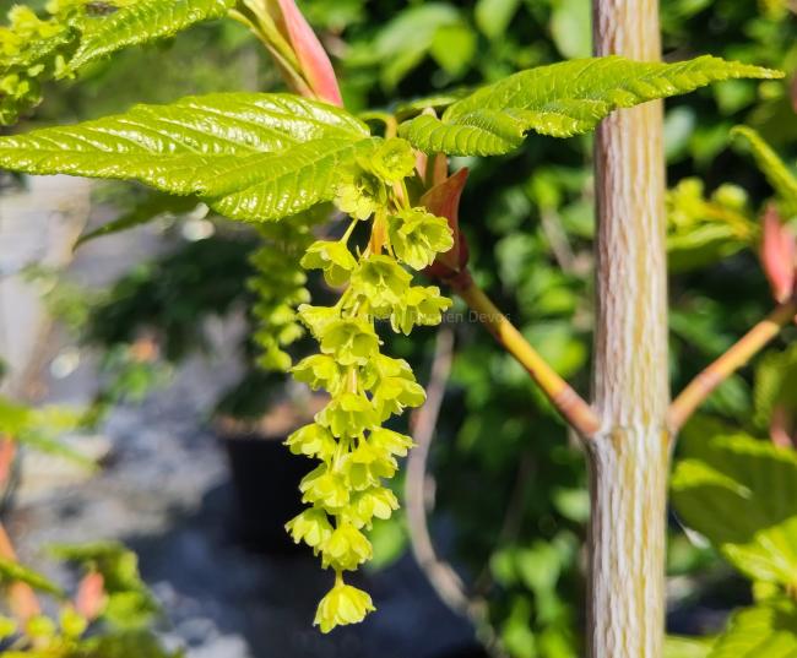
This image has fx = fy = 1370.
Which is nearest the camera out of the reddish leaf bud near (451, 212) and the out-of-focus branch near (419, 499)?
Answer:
reddish leaf bud
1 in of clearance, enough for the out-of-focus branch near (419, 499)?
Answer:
yes
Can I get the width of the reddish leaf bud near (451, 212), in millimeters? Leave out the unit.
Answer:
6
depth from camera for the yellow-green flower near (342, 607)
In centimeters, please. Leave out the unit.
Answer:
20
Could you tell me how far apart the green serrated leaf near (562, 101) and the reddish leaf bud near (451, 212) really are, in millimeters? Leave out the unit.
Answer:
27
